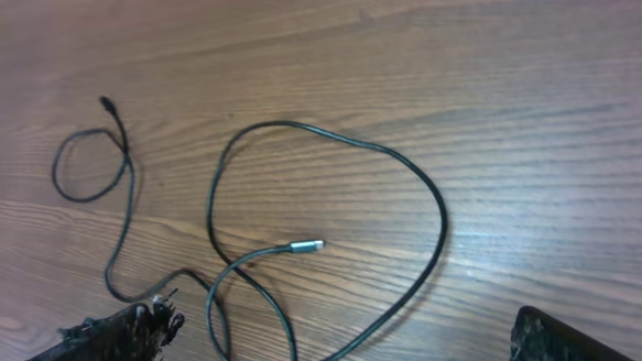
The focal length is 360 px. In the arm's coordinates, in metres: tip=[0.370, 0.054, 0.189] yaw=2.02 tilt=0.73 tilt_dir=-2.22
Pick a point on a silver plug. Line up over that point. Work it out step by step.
Silver plug: at (305, 247)
Going straight down, the gripper lands at: (439, 292)
Gap right in the picture ≈ -0.113 m
Gap up in the picture ≈ 0.037 m
Picture right, in the arm's axes = (cos(yaw), sin(yaw)) = (cos(2.02), sin(2.02)) = (-0.434, 0.901)
Picture up, in the arm's axes = (-sin(yaw), cos(yaw)) = (-0.901, -0.434)
Move = gap right × picture right + gap up × picture up = -0.113 × (-0.434, 0.901) + 0.037 × (-0.901, -0.434) = (0.016, -0.118) m
Target = tip + move = (0.370, 0.054) + (0.016, -0.118) = (0.386, -0.064) m
Distance to move = √(0.016² + (-0.118)²) = 0.119 m
Already lined up (within 0.02 m)? 0.119 ≥ 0.02, so no
